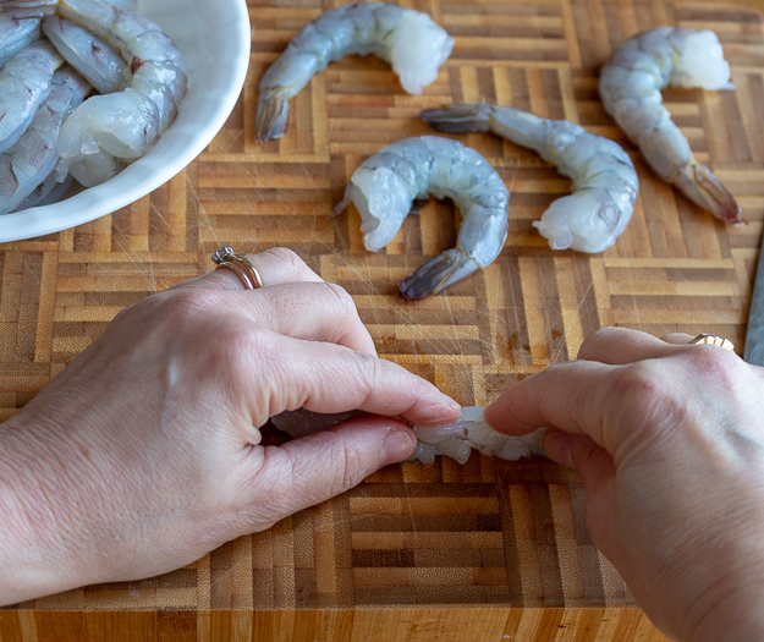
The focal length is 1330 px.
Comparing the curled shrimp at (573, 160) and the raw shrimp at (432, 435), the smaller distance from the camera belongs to the raw shrimp.
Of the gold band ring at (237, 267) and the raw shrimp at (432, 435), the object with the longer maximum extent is the raw shrimp.
